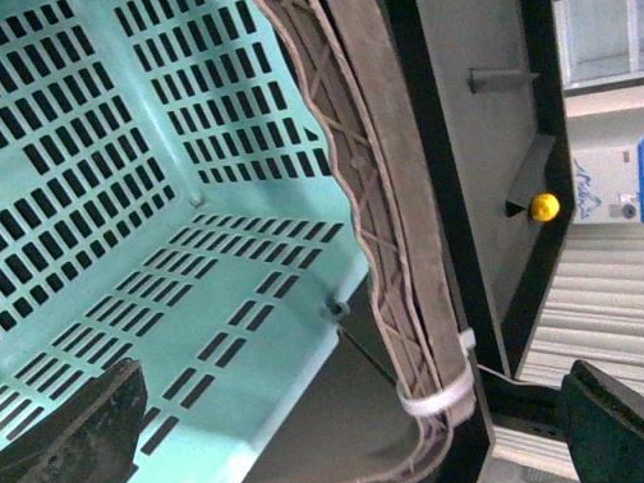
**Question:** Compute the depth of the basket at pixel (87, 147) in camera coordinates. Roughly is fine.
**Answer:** About 37 centimeters.

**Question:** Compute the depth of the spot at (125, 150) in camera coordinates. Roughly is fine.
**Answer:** About 39 centimeters.

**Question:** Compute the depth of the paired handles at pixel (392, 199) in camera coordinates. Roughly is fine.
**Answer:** About 14 centimeters.

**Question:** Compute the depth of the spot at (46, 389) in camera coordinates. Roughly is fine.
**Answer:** About 30 centimeters.

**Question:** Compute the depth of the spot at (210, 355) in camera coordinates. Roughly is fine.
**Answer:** About 28 centimeters.

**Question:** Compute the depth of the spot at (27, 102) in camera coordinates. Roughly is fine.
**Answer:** About 34 centimeters.

